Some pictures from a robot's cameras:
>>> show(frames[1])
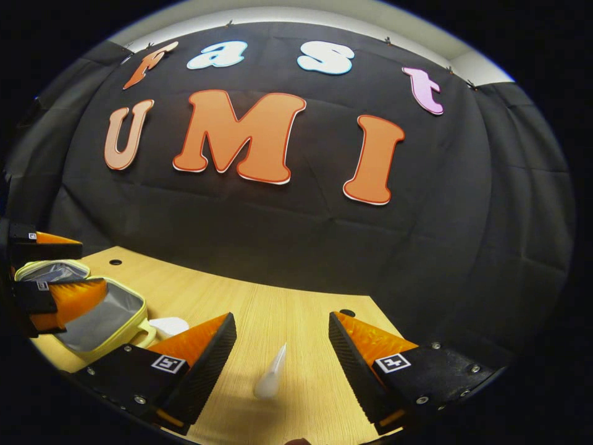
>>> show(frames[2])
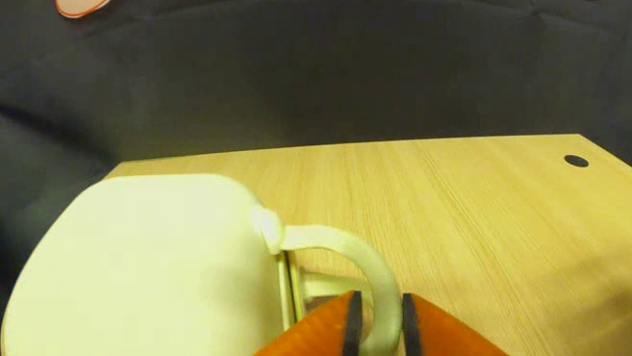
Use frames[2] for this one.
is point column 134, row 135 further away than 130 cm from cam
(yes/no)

No

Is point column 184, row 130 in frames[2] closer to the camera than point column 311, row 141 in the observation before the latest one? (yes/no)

No

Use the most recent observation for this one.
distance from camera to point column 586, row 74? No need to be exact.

45 cm

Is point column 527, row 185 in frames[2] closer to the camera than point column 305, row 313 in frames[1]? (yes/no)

Yes

